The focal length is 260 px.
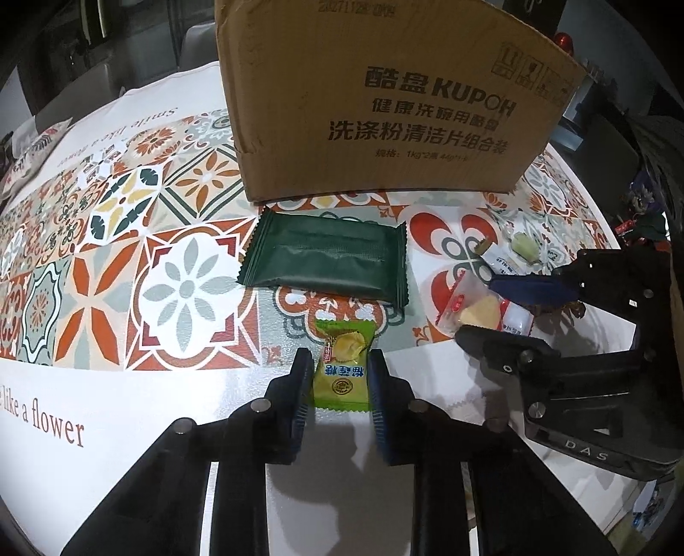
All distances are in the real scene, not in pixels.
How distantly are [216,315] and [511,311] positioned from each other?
0.174 m

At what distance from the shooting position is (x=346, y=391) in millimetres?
116

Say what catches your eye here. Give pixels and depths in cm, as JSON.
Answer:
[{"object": "brown cardboard box", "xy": [385, 94], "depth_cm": 10.5}, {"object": "dark green foil packet", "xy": [325, 261], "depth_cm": 14.1}, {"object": "patterned tile-print cloth", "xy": [128, 265], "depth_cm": 14.1}]

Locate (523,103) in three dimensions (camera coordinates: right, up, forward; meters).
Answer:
(0.119, 0.121, 0.105)

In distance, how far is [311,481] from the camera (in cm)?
10.2

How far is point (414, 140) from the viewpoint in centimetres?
13.8

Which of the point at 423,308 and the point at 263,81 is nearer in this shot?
the point at 263,81

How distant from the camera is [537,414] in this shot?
0.068m

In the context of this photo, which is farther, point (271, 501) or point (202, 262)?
point (202, 262)

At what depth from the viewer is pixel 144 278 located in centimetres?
13.8

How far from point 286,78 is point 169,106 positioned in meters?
0.325

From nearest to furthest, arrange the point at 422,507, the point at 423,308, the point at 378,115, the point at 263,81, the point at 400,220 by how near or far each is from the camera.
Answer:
the point at 422,507 → the point at 263,81 → the point at 378,115 → the point at 423,308 → the point at 400,220

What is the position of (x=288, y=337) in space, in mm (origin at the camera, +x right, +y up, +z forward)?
(-26, -24, 132)

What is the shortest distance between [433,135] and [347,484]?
200 millimetres

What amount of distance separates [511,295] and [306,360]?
0.128 meters

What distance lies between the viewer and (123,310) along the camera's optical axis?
127mm

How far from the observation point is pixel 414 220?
17.3cm

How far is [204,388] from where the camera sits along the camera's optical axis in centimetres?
11.6
